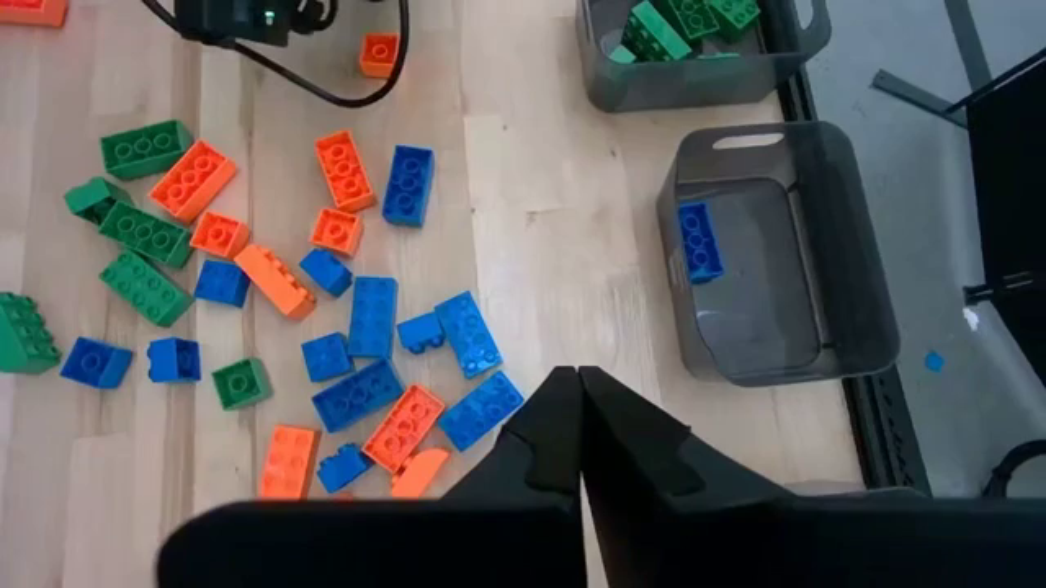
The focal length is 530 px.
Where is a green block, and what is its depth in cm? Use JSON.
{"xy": [143, 149], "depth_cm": 44.1}
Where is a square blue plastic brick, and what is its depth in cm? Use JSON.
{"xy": [404, 204], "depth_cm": 44.5}
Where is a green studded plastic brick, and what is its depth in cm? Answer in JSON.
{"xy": [30, 353], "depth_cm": 39.6}
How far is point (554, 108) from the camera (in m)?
0.490
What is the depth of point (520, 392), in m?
0.437
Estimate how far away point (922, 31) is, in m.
1.503
